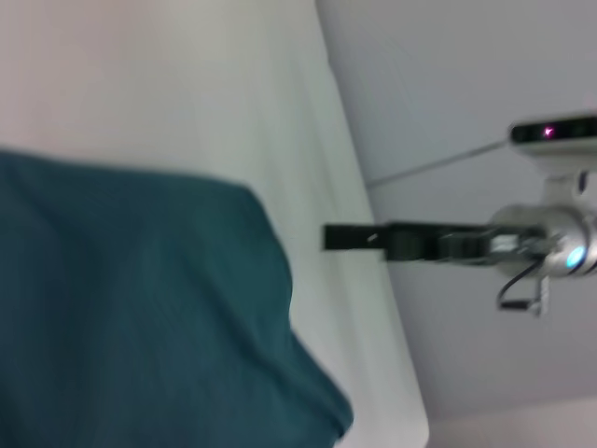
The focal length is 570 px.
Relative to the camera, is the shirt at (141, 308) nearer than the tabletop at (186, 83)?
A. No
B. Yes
B. Yes
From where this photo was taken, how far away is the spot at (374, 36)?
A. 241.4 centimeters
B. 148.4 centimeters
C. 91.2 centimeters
C. 91.2 centimeters
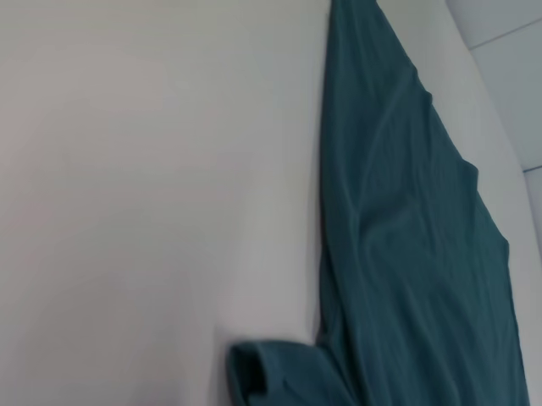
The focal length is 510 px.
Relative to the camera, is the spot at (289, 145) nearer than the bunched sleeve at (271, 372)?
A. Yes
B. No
B. No
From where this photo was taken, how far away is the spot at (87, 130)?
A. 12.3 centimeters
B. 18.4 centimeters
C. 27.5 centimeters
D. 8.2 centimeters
B. 18.4 centimeters
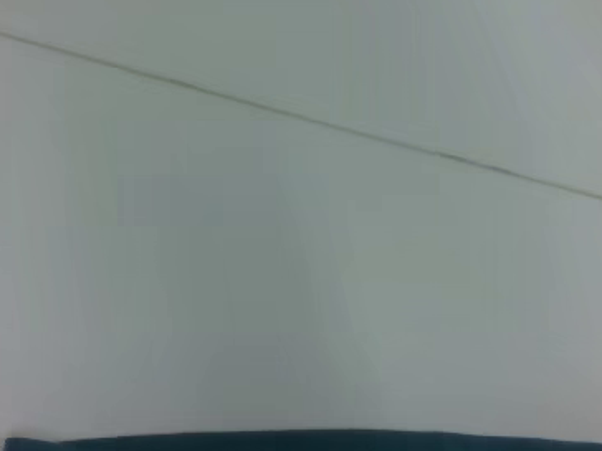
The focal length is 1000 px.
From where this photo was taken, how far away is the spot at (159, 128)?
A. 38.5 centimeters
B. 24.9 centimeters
A. 38.5 centimeters
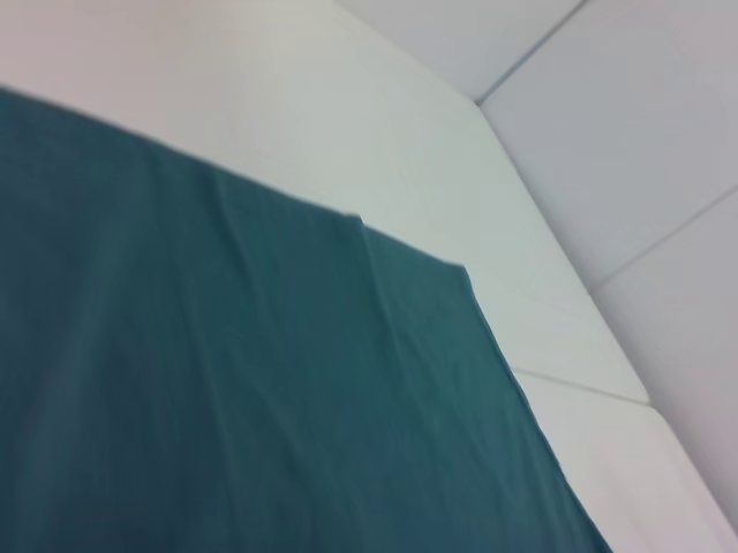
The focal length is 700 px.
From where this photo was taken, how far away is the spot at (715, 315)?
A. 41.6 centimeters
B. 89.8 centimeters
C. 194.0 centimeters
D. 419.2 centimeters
B. 89.8 centimeters
